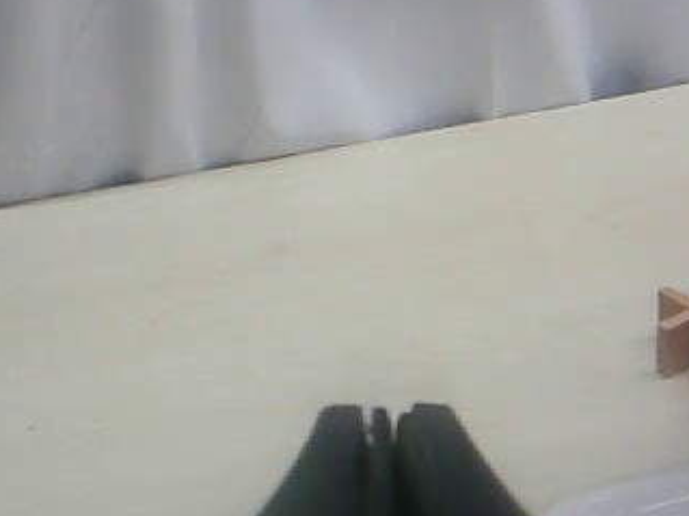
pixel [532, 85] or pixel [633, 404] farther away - pixel [532, 85]
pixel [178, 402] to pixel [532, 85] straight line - 0.321 meters
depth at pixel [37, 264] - 0.573 meters
